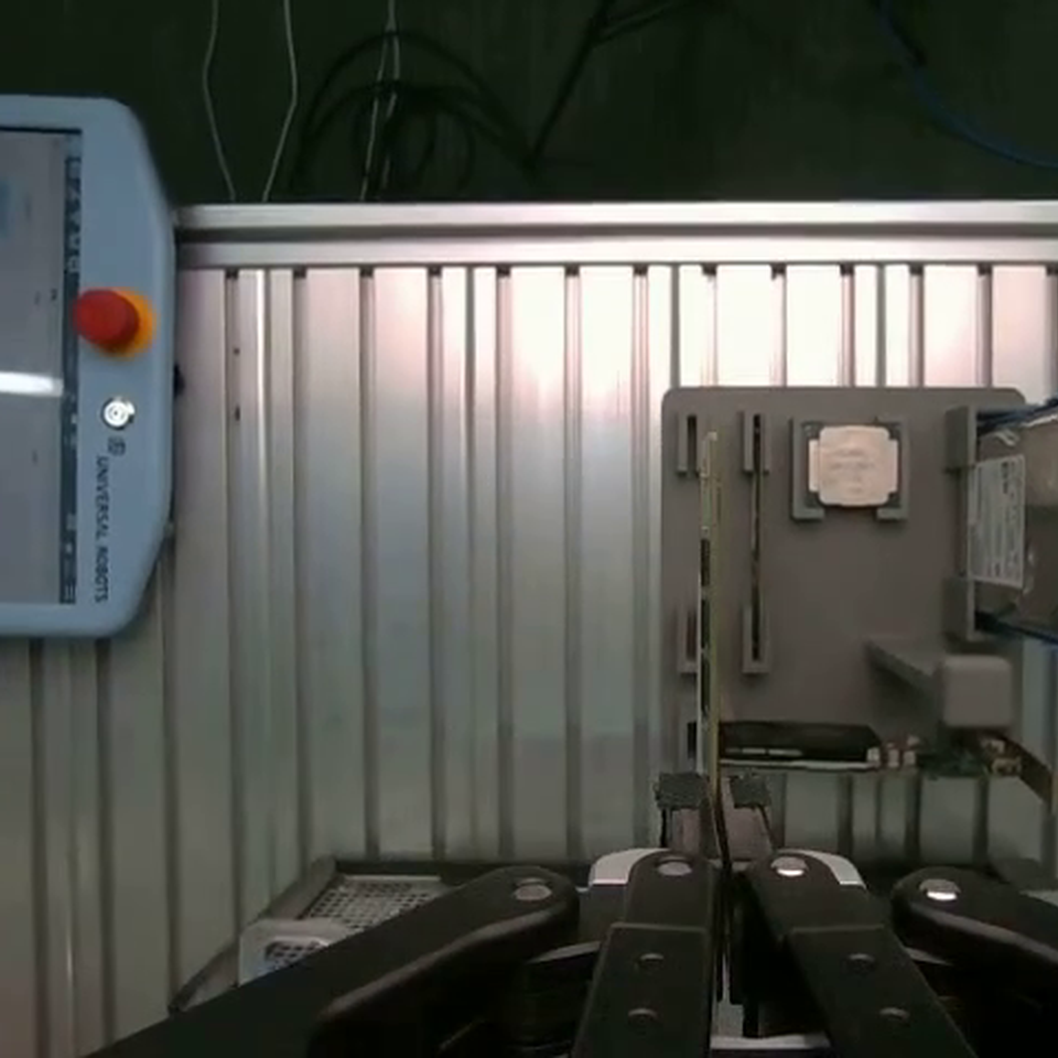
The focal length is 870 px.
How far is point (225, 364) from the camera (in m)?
0.507
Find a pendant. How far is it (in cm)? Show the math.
Position in the image: (47, 364)
Endpoints: (67, 98), (67, 635)
Span in the image = 635 - 98 = 537 px
Real span ≈ 29.7 cm
Distance = focal length × real span / span in the image = 870 × 29.7 / 537 = 48.1 cm
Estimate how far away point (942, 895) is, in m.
0.100
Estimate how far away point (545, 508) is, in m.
0.504
